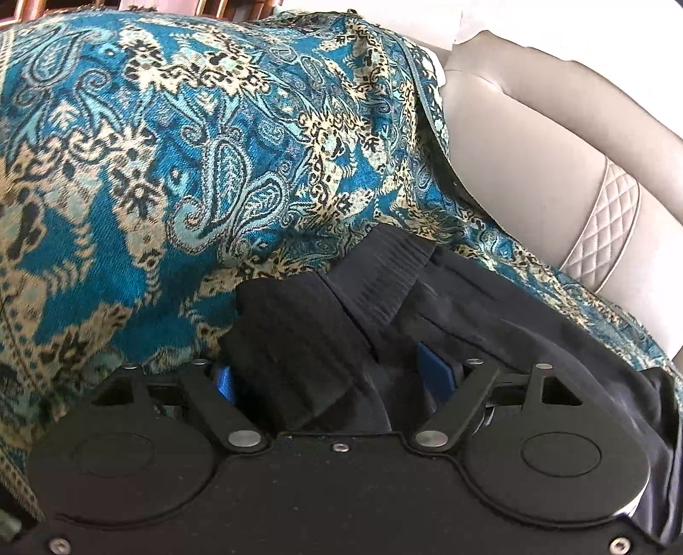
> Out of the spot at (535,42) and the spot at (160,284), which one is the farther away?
The spot at (535,42)
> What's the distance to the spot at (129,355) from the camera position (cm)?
Approx. 12.6 centimetres
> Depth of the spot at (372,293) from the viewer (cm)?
Approx. 17.3 centimetres
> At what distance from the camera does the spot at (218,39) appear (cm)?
Approx. 18.8 centimetres
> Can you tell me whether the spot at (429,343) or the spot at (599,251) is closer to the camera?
The spot at (429,343)
